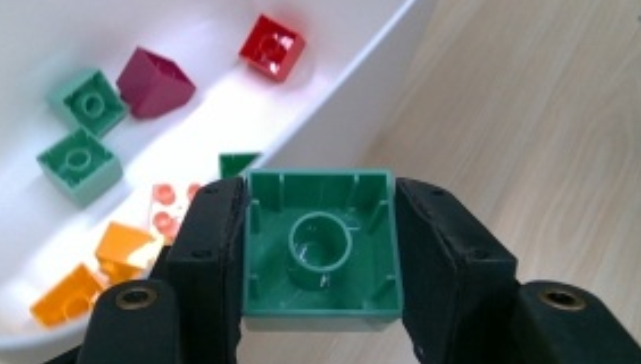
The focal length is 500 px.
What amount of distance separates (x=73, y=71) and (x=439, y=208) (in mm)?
270

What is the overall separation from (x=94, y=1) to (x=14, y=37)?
2.07 inches

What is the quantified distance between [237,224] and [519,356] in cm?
4.9

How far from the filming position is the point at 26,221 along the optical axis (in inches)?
10.06

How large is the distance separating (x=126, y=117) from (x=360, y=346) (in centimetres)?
19.6

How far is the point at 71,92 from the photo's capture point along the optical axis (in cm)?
26.9

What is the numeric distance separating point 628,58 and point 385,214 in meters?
0.403

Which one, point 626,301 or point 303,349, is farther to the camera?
point 626,301

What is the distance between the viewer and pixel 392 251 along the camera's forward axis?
0.092 metres

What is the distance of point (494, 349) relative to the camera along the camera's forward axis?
76mm

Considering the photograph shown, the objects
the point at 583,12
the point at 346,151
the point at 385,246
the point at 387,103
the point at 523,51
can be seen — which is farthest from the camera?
the point at 583,12

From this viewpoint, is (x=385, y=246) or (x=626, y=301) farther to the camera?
(x=626, y=301)

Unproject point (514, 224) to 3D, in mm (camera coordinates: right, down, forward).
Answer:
(117, 26, 308)

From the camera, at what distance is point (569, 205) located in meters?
0.322

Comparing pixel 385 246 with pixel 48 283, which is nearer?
pixel 385 246

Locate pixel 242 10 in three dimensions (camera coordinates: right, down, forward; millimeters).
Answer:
(-55, -120, 344)

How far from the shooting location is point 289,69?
334mm

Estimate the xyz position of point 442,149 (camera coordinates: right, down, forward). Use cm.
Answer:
(7.9, -2.1, 33.3)

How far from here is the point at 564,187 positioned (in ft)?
1.080

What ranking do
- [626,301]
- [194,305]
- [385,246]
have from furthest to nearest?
[626,301] → [385,246] → [194,305]

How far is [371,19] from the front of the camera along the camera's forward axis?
29.5 cm

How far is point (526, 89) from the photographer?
375 millimetres
